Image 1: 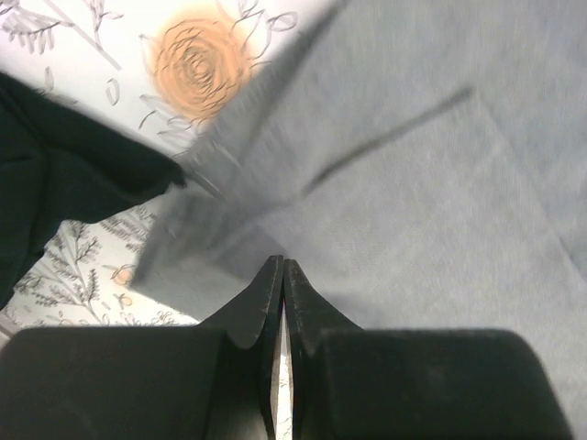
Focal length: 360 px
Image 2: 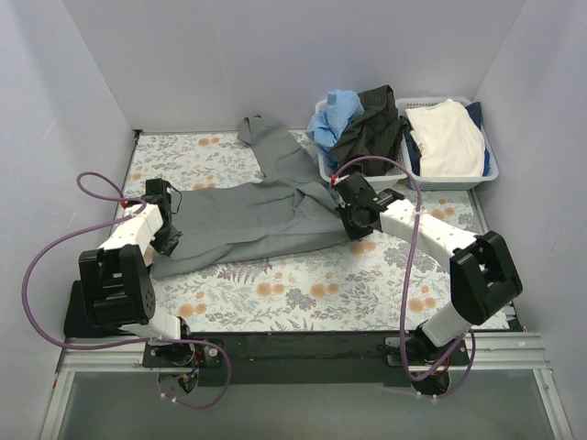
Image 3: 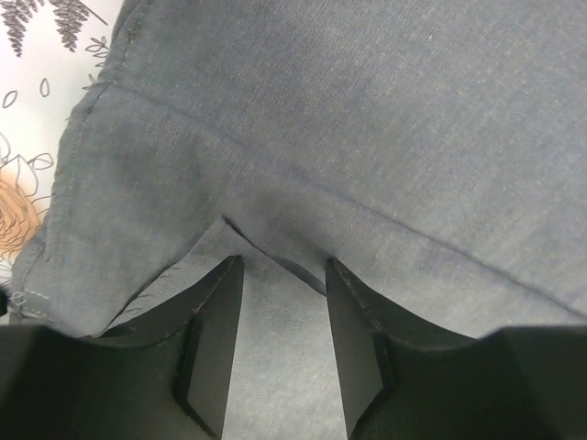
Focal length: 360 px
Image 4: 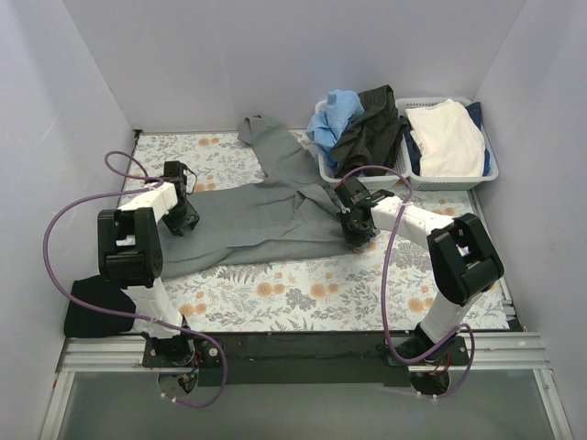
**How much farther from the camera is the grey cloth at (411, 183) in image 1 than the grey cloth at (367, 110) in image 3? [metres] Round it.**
0.04

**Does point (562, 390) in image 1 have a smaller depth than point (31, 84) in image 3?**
no

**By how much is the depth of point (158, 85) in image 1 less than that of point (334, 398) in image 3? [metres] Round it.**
0.04

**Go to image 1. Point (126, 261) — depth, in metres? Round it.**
0.21

